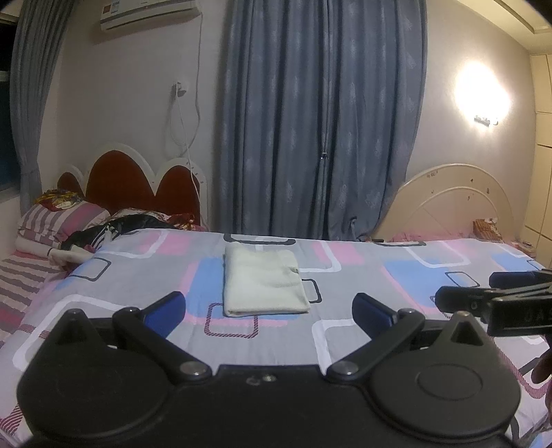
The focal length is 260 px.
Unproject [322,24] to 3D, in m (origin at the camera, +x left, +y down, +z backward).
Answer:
(-0.349, -1.391, -1.254)

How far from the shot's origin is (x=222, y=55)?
54.82 inches

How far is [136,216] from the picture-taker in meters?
1.311

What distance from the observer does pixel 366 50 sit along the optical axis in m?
1.326

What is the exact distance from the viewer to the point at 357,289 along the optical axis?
660 mm

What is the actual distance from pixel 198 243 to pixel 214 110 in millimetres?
1126

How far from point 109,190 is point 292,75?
4.957 ft

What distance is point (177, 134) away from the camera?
5.270 feet

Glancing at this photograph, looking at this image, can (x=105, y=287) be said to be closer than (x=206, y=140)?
Yes

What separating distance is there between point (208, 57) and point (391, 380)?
1871 mm

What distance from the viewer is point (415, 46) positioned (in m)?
1.288

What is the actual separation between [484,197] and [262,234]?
1.958m

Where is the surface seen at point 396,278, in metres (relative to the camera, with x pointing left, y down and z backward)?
(-0.385, 0.137, -0.708)

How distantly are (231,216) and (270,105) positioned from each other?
2.552 feet

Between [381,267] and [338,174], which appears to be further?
[338,174]

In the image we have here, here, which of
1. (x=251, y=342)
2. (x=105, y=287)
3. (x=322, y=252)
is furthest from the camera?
(x=322, y=252)

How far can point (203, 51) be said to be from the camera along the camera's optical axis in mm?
1372

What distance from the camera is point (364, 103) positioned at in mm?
1454

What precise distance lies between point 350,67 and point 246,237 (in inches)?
53.34

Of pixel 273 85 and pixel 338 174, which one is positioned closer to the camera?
pixel 273 85

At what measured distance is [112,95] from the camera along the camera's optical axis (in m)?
1.444

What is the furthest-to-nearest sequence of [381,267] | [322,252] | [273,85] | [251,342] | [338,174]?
[338,174], [273,85], [322,252], [381,267], [251,342]

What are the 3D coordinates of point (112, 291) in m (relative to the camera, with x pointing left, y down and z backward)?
(0.407, 0.147, -0.561)
